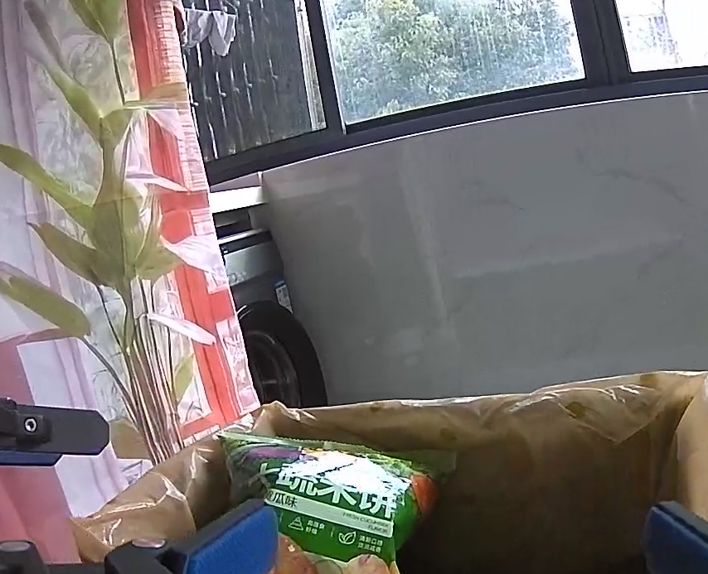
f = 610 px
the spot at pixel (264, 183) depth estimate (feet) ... 5.4
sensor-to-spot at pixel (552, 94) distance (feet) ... 4.8
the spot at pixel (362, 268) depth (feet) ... 5.3
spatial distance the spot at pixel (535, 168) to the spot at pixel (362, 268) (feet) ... 1.7
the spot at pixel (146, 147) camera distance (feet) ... 2.7
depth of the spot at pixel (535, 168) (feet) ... 4.6
